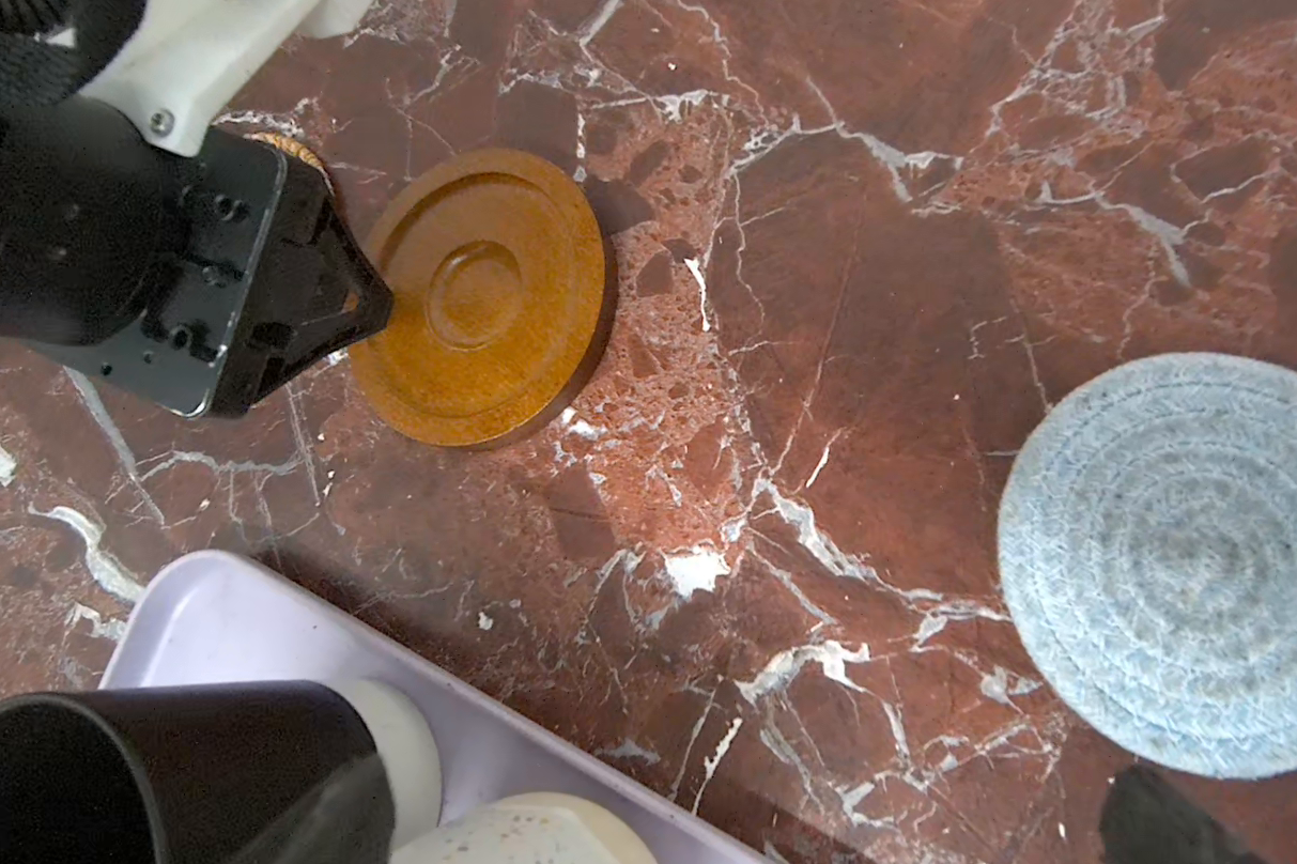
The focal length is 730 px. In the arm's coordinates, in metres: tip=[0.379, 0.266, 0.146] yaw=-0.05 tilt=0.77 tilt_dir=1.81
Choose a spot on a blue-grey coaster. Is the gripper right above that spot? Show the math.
Blue-grey coaster: at (1214, 565)
Going straight down, the gripper lands at: (846, 676)
Offset right in the image ≈ 0.102 m
Offset up in the image ≈ 0.029 m
Image right, in the arm's axes = (cos(yaw), sin(yaw)) = (cos(-0.05), sin(-0.05)) = (0.999, -0.050)
Image up, in the arm's axes = (-sin(yaw), cos(yaw)) = (0.050, 0.999)
Move = offset right · image right + offset up · image up = 0.102 · (0.999, -0.050) + 0.029 · (0.050, 0.999) = (0.103, 0.024) m
Goal = tip + move = (0.379, 0.266) + (0.103, 0.024) = (0.482, 0.290) m
Length of the move = √(0.103² + 0.024²) = 0.106 m
Lined up (within 0.02 m)? 0.106 ≥ 0.02, so no
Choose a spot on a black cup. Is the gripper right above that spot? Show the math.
Black cup: at (14, 826)
Going straight down, the gripper lands at: (846, 676)
Offset right in the image ≈ -0.202 m
Offset up in the image ≈ -0.029 m
Image right, in the arm's axes = (cos(yaw), sin(yaw)) = (cos(-0.05), sin(-0.05)) = (0.999, -0.050)
Image up, in the arm's axes = (-sin(yaw), cos(yaw)) = (0.050, 0.999)
Move = offset right · image right + offset up · image up = -0.202 · (0.999, -0.050) + (-0.029) · (0.050, 0.999) = (-0.203, -0.019) m
Goal = tip + move = (0.379, 0.266) + (-0.203, -0.019) = (0.176, 0.247) m
Length of the move = √((-0.203)² + (-0.019)²) = 0.204 m
Lined up (within 0.02 m)? 0.204 ≥ 0.02, so no
